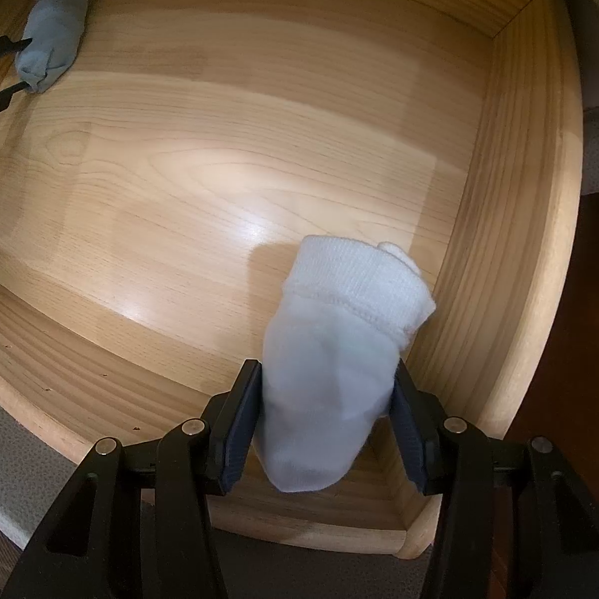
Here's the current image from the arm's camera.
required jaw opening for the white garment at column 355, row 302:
4.4 centimeters
